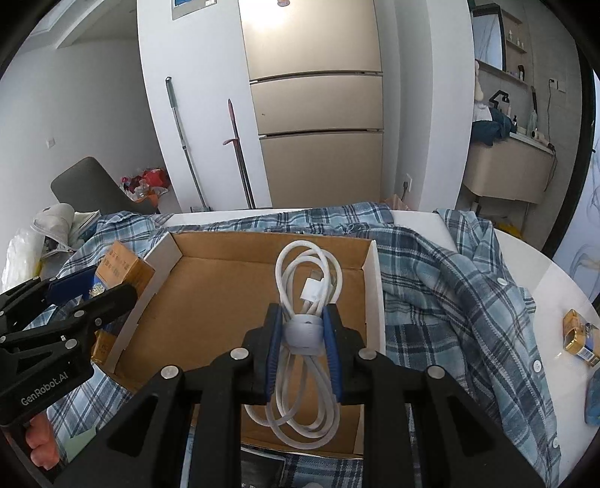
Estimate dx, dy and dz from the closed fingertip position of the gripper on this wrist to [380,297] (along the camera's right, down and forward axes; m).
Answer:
(0.059, -0.002, 0.033)

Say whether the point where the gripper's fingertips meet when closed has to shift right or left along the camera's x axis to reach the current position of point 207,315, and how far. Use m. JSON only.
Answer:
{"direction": "left", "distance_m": 0.091}

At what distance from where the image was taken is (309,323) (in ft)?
0.378

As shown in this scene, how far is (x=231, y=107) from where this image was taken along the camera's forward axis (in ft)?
3.123

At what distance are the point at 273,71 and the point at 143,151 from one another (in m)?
2.814

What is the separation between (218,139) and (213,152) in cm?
10.8

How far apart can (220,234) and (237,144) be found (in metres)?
1.021

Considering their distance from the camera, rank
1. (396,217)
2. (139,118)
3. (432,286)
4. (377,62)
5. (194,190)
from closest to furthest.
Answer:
(432,286) < (396,217) < (377,62) < (194,190) < (139,118)

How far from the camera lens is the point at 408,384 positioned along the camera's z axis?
0.208ft

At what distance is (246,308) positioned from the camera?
8.36 inches

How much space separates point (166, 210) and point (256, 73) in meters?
1.827

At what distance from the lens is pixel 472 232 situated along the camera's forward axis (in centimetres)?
24.5

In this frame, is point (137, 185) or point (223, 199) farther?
point (137, 185)

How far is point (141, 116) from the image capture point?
223.8 cm

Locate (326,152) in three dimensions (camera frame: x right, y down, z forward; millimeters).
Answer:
(114, -413, 902)

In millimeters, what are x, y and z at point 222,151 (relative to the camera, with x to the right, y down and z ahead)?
(-530, -686, 1421)

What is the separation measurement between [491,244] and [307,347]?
0.262m

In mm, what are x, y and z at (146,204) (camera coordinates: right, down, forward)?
(-885, -270, 1101)

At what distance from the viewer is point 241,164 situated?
1.151m

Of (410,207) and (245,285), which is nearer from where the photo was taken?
(245,285)

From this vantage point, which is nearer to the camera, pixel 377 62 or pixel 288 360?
pixel 288 360

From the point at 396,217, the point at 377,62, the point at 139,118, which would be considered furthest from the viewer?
the point at 139,118

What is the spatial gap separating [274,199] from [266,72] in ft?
1.964

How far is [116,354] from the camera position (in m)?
0.160

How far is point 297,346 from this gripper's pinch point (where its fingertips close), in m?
0.022

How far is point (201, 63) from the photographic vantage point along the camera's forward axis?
99.7 centimetres

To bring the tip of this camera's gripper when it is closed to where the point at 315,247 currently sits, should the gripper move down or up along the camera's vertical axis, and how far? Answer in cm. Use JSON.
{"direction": "up", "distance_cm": 3.8}
